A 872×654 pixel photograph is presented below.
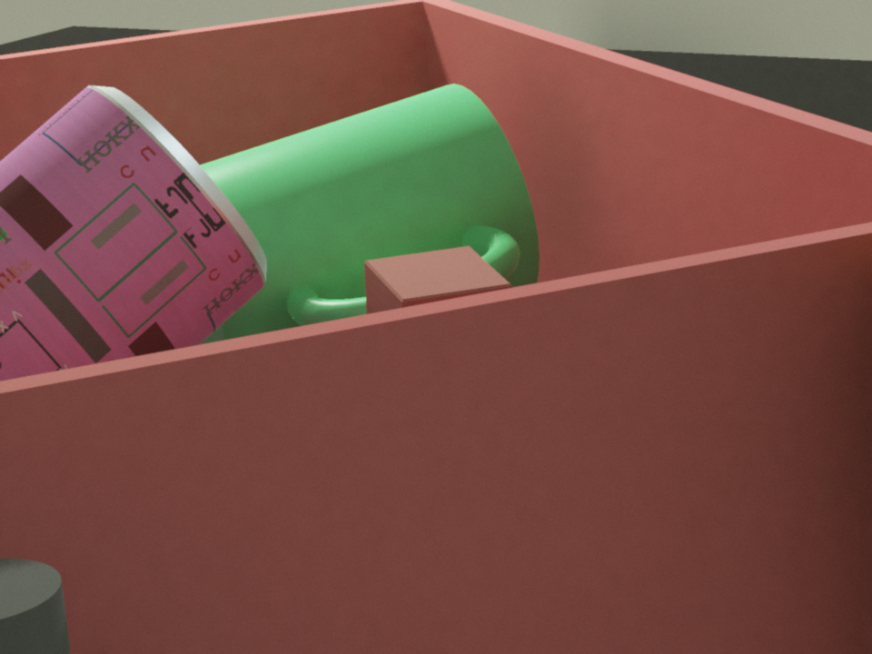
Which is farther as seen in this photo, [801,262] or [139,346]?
[139,346]

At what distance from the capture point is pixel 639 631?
52.3 cm

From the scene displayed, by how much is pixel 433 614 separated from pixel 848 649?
0.343ft

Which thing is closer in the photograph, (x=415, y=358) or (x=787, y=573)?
(x=415, y=358)

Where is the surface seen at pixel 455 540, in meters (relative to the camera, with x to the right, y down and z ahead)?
(0.004, 0.045, 0.500)

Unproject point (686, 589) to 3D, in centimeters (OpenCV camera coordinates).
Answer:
(5.5, 5.8, 52.4)

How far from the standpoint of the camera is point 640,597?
1.708 ft

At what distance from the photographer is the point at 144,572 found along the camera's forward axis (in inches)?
18.76

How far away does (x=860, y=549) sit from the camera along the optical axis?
0.54m

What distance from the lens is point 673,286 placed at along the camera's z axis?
1.656 feet

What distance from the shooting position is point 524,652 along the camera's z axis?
51.3cm

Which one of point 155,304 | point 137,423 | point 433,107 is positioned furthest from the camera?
point 433,107

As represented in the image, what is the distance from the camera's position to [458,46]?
86.1 centimetres

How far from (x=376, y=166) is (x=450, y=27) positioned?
0.14 m

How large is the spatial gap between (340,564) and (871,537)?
12.8 centimetres

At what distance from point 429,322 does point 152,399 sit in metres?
0.06

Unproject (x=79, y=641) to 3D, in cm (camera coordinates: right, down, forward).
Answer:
(-7.1, 6.3, 47.5)

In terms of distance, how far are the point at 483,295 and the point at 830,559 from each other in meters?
0.11

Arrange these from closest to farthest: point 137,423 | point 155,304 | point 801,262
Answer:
point 137,423 → point 801,262 → point 155,304

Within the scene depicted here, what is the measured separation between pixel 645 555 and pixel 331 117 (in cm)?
39.8

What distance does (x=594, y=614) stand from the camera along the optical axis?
51.7 centimetres

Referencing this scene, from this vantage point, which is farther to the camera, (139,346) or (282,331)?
(139,346)

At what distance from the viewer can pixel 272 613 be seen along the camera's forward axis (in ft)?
1.60
